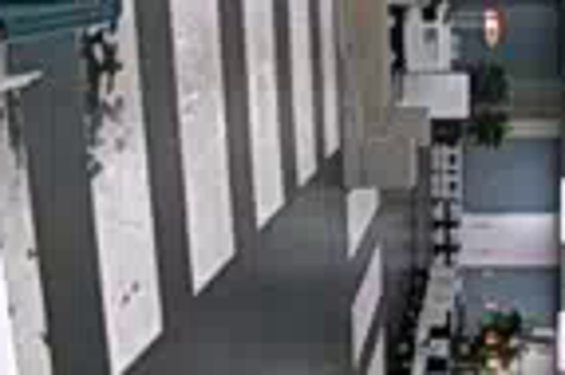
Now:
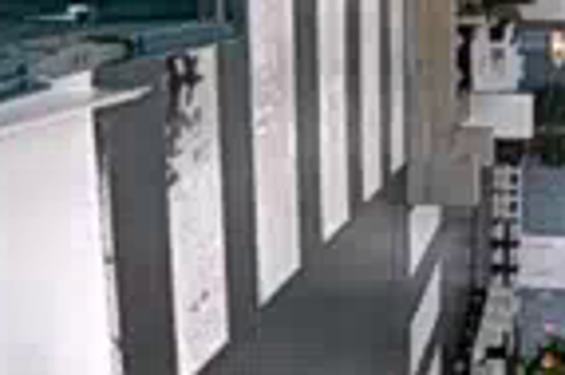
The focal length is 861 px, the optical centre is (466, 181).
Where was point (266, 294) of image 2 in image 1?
[200, 282]
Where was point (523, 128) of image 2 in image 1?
[459, 108]
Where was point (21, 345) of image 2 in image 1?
out of view
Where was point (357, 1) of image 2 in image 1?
out of view
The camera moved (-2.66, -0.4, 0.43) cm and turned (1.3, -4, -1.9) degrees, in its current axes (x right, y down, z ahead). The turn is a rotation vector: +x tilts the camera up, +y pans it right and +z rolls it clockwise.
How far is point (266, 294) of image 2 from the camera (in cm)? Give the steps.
Same point in image 1: (200, 282)
Lens distortion: small
Without the rotation = (200, 282) rotated by (-1.3, 4, 1.9) degrees = (260, 292)
Parallax in x = 260 - 266 = -6 px, too small to triangulate
Depth by eye ≈ 336.3 cm
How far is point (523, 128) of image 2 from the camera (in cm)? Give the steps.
Same point in image 1: (459, 108)
Lens distortion: small
Without the rotation = (459, 108) rotated by (-1.3, 4, 1.9) degrees = (521, 128)
Parallax in x = 521 - 523 = -2 px, too small to triangulate
Depth by eye ≈ 1099.8 cm
